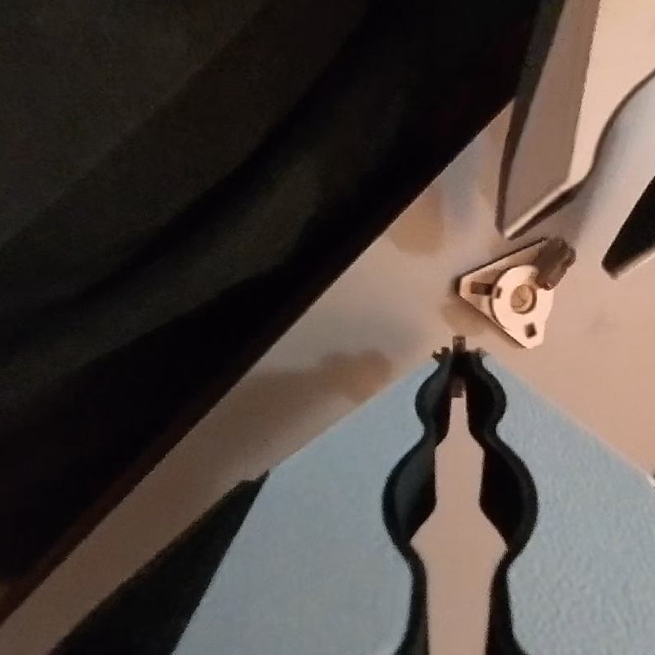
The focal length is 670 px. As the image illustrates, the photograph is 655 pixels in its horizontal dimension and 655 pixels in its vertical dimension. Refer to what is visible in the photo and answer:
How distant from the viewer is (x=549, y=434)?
0.099m

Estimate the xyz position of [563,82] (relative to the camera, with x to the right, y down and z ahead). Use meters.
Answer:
(0.045, -0.044, 0.124)

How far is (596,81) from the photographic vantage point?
4.74 inches

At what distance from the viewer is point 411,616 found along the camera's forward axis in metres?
0.071

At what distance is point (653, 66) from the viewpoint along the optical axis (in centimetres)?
11.9

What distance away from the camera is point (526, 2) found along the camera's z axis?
0.552 ft

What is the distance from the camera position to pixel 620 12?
113 mm

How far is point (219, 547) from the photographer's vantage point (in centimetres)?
8.5

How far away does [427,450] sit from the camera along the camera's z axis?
100 mm

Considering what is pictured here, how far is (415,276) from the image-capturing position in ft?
0.585
